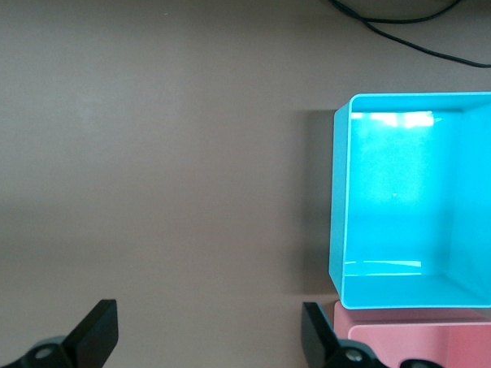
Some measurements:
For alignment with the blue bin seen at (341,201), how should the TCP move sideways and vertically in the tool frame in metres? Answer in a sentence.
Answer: The move is 0.181 m to the right and 0.012 m up.
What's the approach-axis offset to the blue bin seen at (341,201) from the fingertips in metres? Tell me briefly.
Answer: Roughly 0.320 m ahead of the tips.
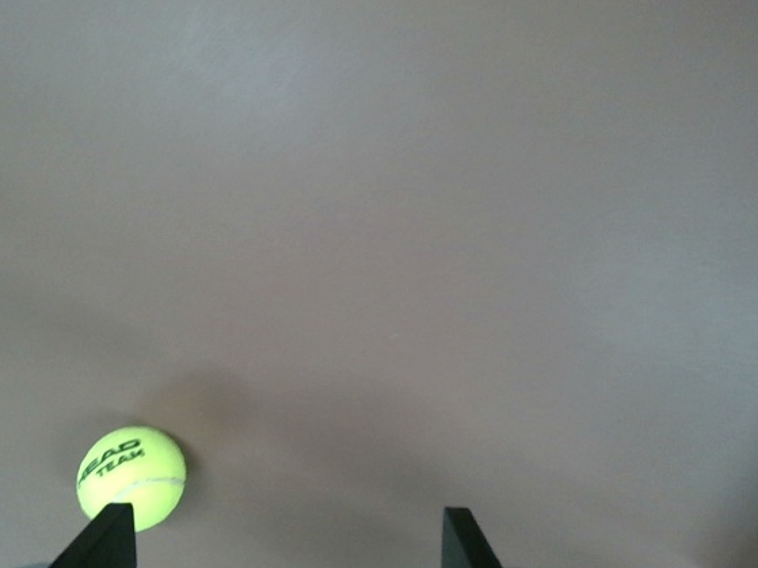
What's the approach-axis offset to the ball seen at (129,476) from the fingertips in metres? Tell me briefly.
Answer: Roughly 0.147 m ahead of the tips.
